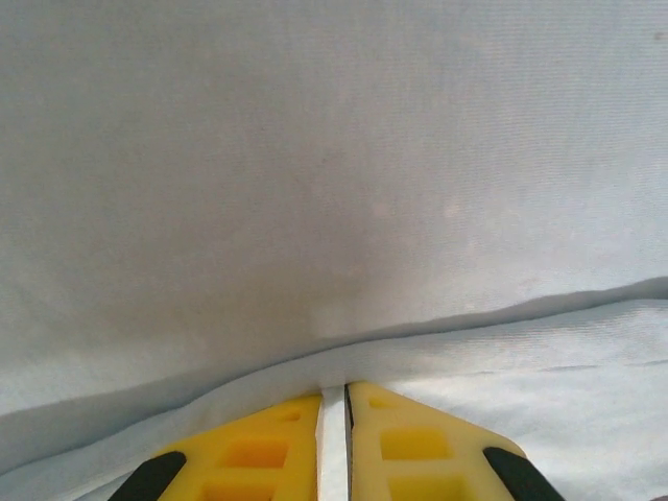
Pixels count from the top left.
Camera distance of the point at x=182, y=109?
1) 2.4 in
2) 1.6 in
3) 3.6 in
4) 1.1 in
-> 1) 2.4 in
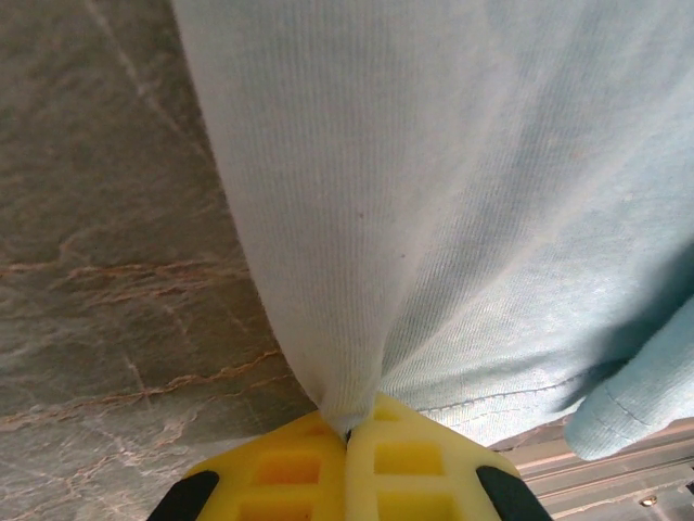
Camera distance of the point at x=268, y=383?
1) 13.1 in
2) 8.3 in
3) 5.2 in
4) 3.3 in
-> 4) 3.3 in
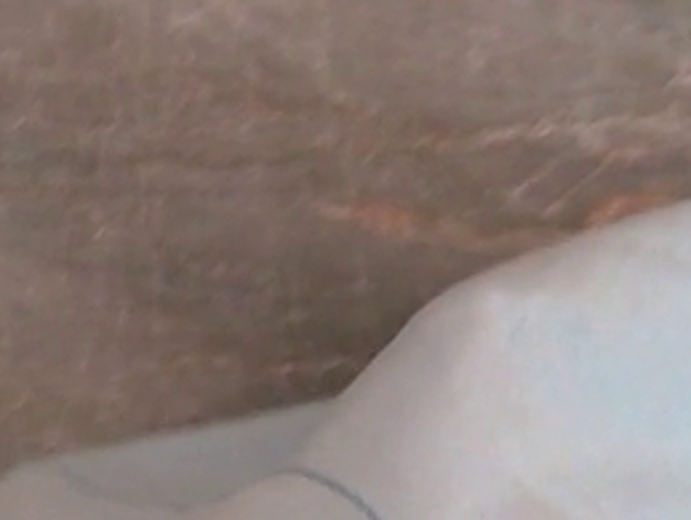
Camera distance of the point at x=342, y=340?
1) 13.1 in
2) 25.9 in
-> 1) 13.1 in
